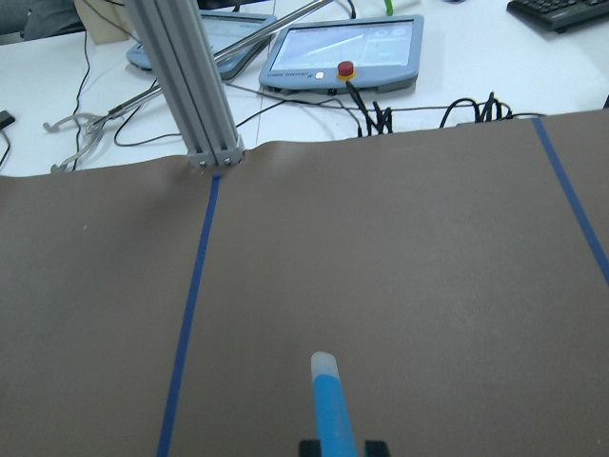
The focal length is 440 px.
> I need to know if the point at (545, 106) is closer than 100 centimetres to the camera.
Yes.
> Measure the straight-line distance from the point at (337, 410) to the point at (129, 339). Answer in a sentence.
The estimated distance from the point at (129, 339) to the point at (337, 410) is 31.9 centimetres.
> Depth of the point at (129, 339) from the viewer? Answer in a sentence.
Looking through the camera, the point at (129, 339) is about 44.0 centimetres away.
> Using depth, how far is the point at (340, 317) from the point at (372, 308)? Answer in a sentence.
A straight line from the point at (340, 317) to the point at (372, 308) would be 3.3 centimetres long.
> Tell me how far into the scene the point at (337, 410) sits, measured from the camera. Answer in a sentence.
Judging by eye, the point at (337, 410) is 18.5 centimetres from the camera.
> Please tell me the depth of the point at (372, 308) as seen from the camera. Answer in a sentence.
In camera coordinates, the point at (372, 308) has a depth of 43.4 centimetres.
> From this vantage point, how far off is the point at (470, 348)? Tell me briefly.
The point at (470, 348) sits 39.1 centimetres from the camera.
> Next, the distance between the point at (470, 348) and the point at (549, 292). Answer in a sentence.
The 3D distance between the point at (470, 348) and the point at (549, 292) comes to 9.9 centimetres.
